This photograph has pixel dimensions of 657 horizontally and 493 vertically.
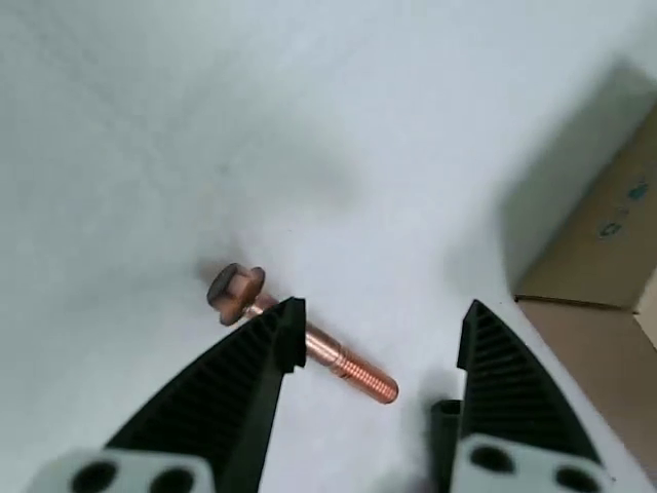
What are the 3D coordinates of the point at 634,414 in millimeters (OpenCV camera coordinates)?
(117, 65, 177)

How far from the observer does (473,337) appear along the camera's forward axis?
110 mm

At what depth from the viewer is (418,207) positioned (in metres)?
0.179

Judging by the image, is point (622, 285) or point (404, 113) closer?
point (622, 285)

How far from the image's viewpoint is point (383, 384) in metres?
0.161

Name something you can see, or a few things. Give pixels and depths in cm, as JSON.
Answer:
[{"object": "white table", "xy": [155, 123], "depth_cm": 14.6}, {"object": "cardboard box", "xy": [607, 247], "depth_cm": 17.2}, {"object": "copper bolt", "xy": [349, 363], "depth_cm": 15.5}]

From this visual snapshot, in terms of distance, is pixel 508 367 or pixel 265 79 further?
pixel 265 79

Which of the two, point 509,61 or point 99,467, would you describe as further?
point 509,61

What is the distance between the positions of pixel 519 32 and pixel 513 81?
23 millimetres

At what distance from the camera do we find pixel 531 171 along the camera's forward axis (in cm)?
20.0

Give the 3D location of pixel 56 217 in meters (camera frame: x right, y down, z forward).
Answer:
(-0.079, -0.008, 0.135)

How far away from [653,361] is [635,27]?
0.574 ft

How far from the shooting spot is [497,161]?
194 mm

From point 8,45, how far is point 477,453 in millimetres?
159

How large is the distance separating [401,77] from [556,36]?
0.086 metres

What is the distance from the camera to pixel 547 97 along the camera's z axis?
206 mm

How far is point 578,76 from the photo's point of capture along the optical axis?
0.700 ft

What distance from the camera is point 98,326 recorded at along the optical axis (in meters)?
0.137
